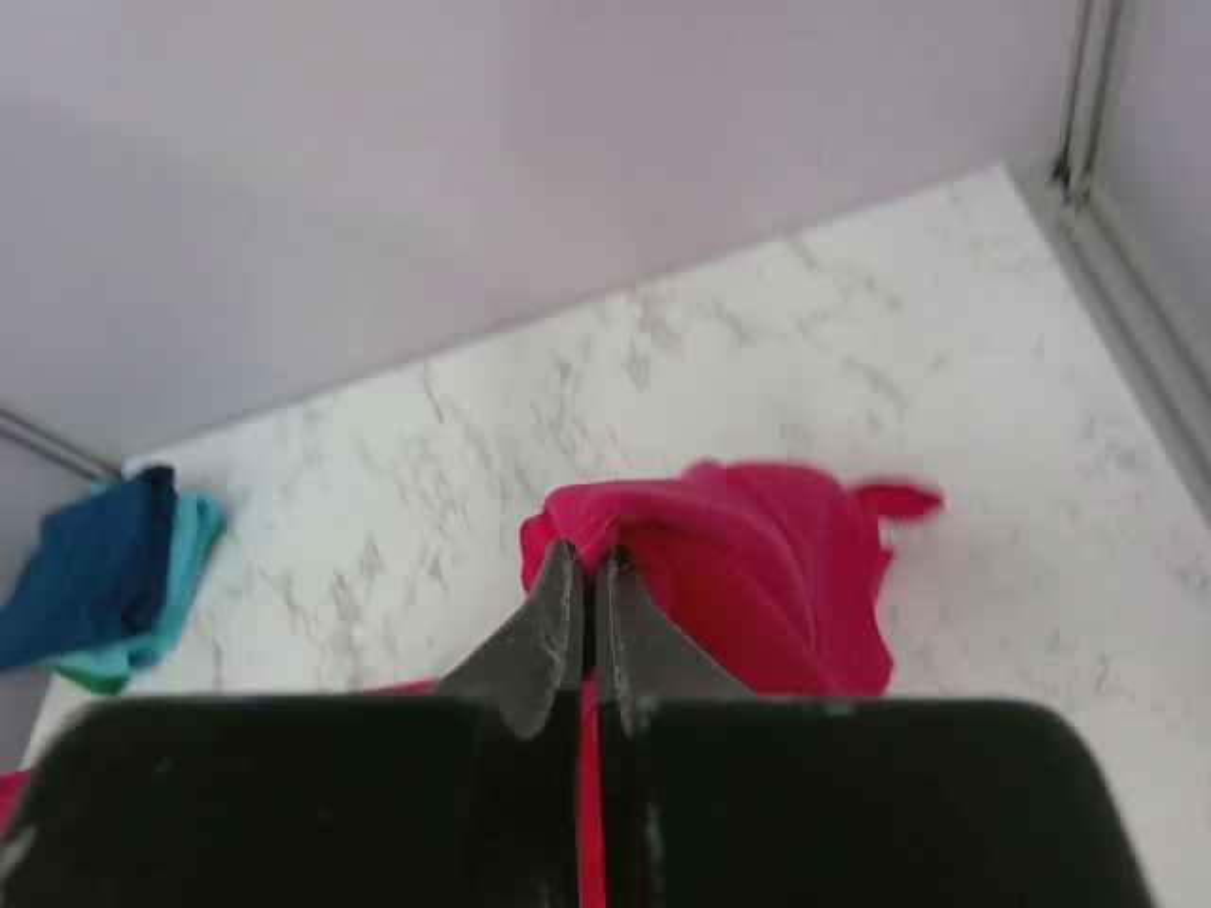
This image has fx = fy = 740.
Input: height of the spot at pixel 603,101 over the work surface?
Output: The spot at pixel 603,101 is 8.0 inches above the work surface.
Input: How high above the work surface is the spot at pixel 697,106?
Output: The spot at pixel 697,106 is 6.6 inches above the work surface.
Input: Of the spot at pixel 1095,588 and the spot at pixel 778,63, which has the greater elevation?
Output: The one that's higher is the spot at pixel 778,63.
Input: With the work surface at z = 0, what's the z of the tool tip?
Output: The tool tip's height over the work surface is 16.3 inches.
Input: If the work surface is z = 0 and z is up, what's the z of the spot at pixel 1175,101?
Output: Measured up from the work surface, the spot at pixel 1175,101 is at 4.3 inches.
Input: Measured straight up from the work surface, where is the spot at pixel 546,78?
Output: Measured up from the work surface, the spot at pixel 546,78 is at 9.5 inches.
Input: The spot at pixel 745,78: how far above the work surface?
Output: Measured up from the work surface, the spot at pixel 745,78 is at 6.9 inches.
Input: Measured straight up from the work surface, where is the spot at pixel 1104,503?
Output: The spot at pixel 1104,503 is 0.0 inches above the work surface.
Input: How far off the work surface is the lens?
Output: The camera is 21.3 inches above the work surface.
